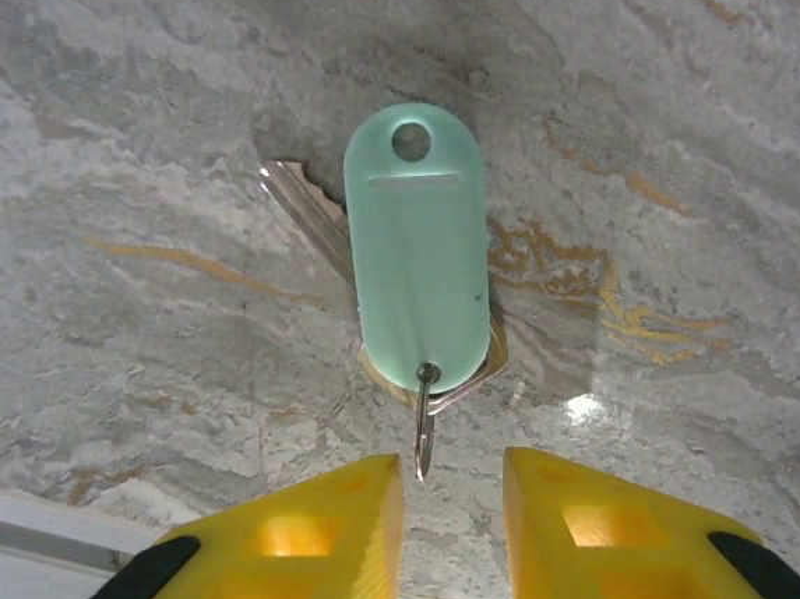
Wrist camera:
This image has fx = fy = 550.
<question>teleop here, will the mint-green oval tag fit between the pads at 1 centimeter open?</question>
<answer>No</answer>
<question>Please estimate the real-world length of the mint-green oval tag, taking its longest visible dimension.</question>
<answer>Approx. 5.0 centimeters</answer>
